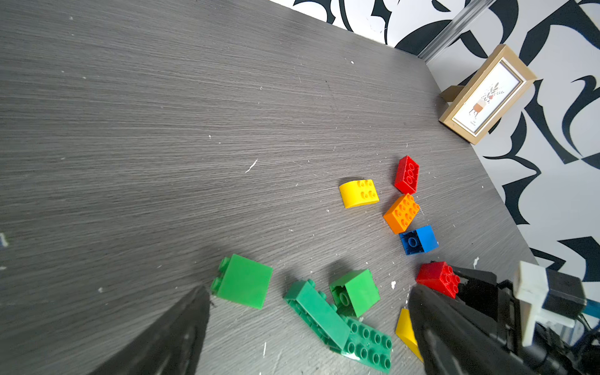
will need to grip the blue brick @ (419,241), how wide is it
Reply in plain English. The real-world width of the blue brick @ (419,241) is close to 31 mm.
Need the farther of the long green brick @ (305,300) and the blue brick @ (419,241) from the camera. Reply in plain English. Of the long green brick @ (305,300) and the blue brick @ (419,241), the one with the larger depth is the blue brick.
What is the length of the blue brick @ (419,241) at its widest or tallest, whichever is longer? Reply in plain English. The estimated length of the blue brick @ (419,241) is 46 mm.
